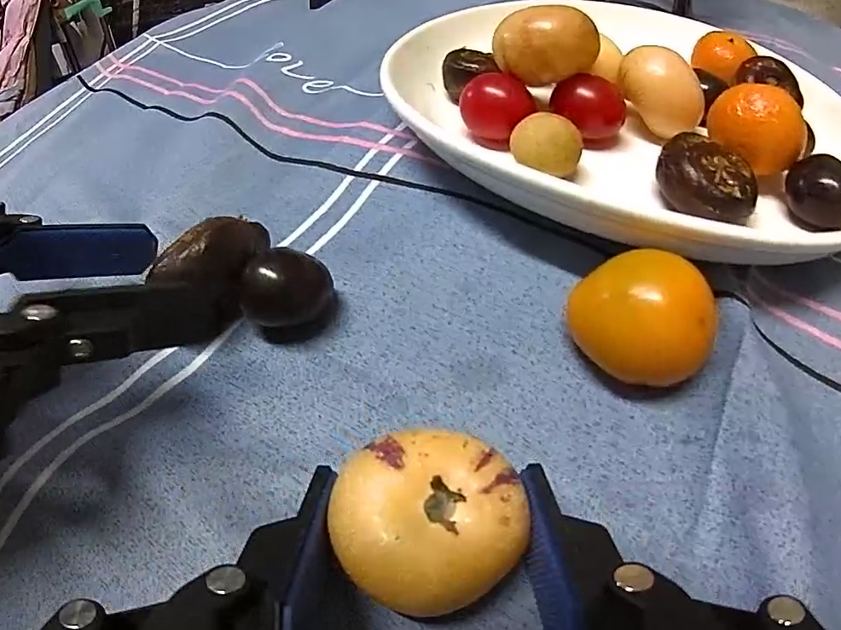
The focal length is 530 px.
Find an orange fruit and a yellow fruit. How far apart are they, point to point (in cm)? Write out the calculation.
Orange fruit: at (642, 315), depth ≈ 12.6 cm
Yellow fruit: at (430, 523), depth ≈ 9.4 cm
Difference across the image ≈ 6.7 cm
Depth difference = 12.6 - 9.4 = 3.2 cm
Distance = √(difference across the image² + depth difference²) = √(6.7² + 3.2²) = 7.4 cm
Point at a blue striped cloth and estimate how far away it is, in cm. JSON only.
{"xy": [822, 437], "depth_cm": 12.2}
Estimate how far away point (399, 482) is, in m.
0.098
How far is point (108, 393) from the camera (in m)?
0.147
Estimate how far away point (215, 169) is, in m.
0.222
